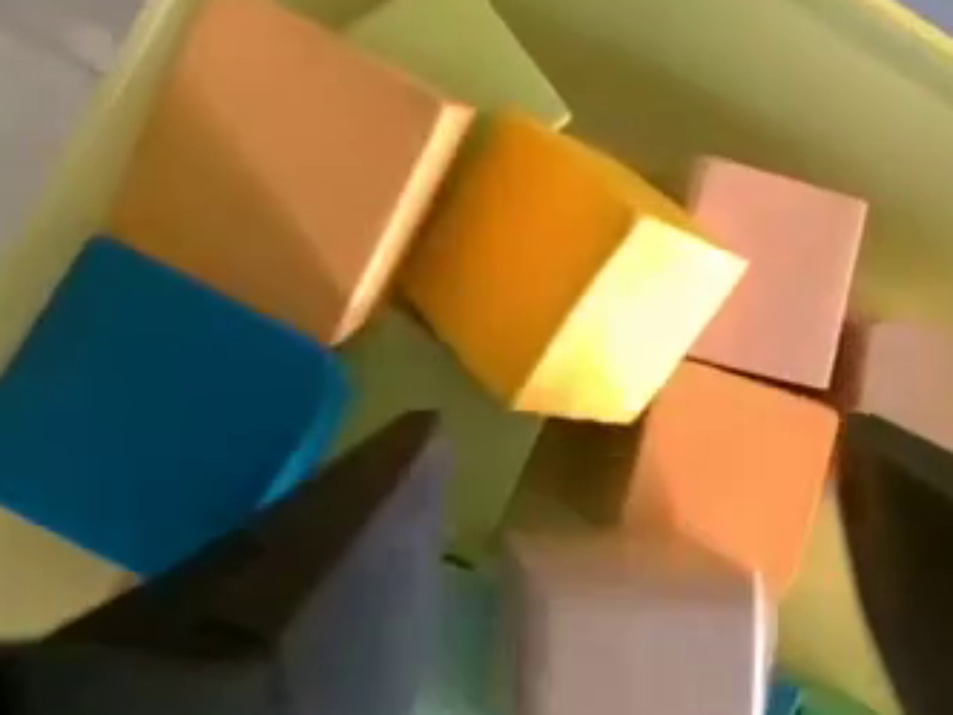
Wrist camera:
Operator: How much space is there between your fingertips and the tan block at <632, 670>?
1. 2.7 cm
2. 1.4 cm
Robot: 1
